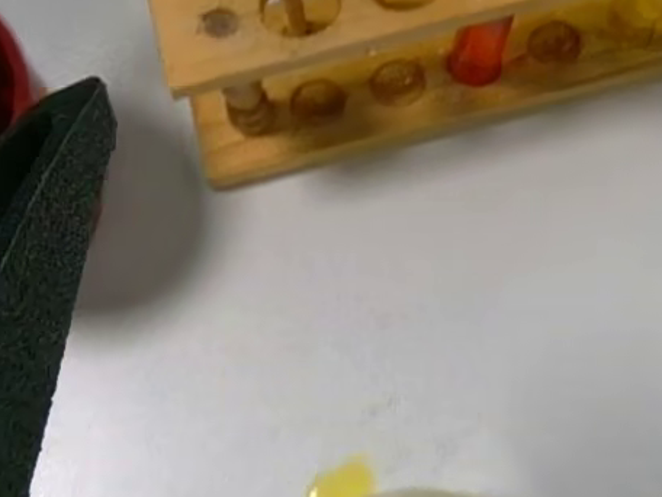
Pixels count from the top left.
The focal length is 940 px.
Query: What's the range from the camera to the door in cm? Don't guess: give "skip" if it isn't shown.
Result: skip
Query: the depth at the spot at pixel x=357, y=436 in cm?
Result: ~31.7 cm
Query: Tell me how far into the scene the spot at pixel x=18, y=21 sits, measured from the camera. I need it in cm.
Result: ~36.6 cm
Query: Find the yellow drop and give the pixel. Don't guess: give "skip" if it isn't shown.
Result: x=337, y=487
